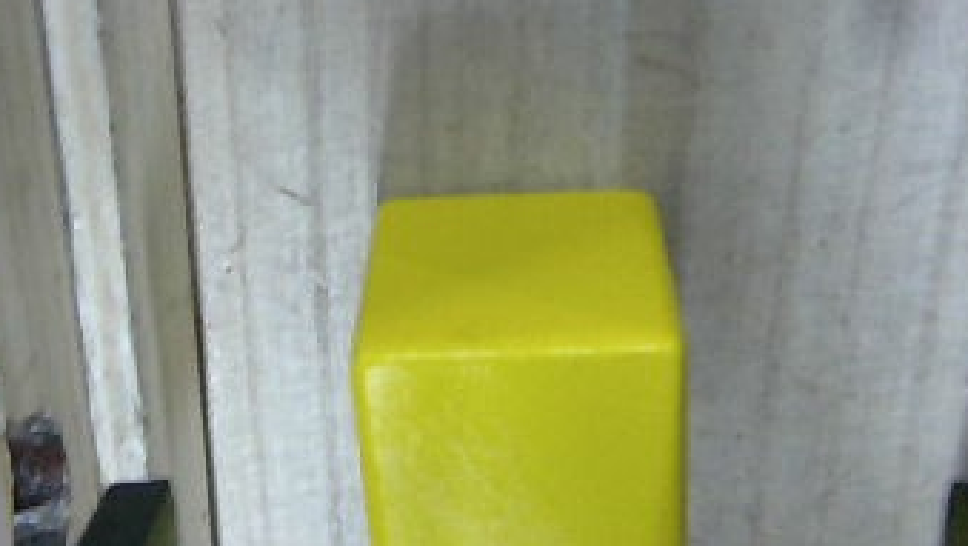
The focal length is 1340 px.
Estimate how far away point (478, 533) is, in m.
0.20
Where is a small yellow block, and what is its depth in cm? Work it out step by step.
Location: (521, 335)
Endpoints: (355, 395), (683, 395)
Apparent size = 683 - 355 = 328 px
Actual size ≈ 4.7 cm
Distance from the camera = focal length · actual size / apparent size = 1340 · 4.7 / 328 = 19.2 cm
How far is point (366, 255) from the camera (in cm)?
24.0
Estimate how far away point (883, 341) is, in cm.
24.5
